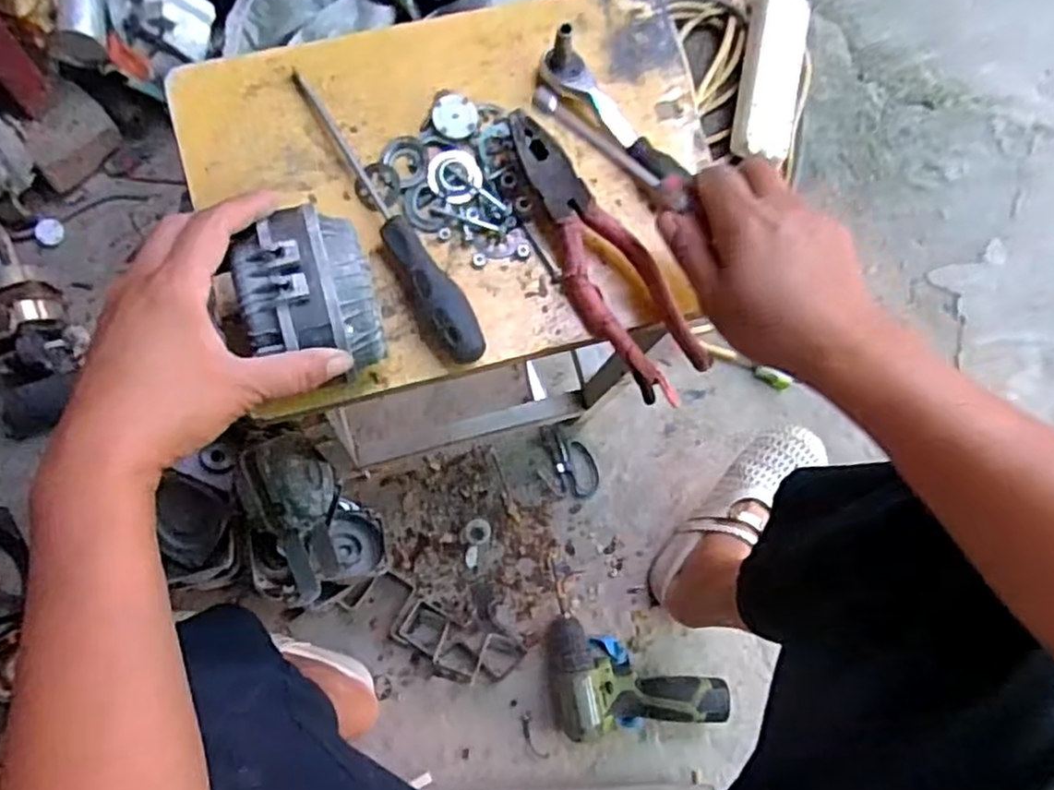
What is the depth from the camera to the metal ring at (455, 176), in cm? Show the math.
Opposite edges: (426, 176), (483, 176)
True span parallel to the image plane ≈ 3.6 cm
Span in pixels = 483 − 426 = 57 px
Focal length ≈ 720 px
Depth = focal length × true span / span in pixels = 720 × 3.6 / 57 = 45.5 cm
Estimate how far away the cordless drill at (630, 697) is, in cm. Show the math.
Opposite edges: (547, 685), (728, 686)
True span parallel to the image plane ≈ 21.3 cm
Span in pixels = √((728 − 547)² + (686 − 685)²) = 181 px
Depth = focal length × true span / span in pixels = 720 × 21.3 / 181 = 84.7 cm
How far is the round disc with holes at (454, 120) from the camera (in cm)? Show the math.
Opposite edges: (428, 117), (480, 117)
True span parallel to the image plane ≈ 3.3 cm
Span in pixels = 480 − 428 = 52 px
Depth = focal length × true span / span in pixels = 720 × 3.3 / 52 = 45.7 cm
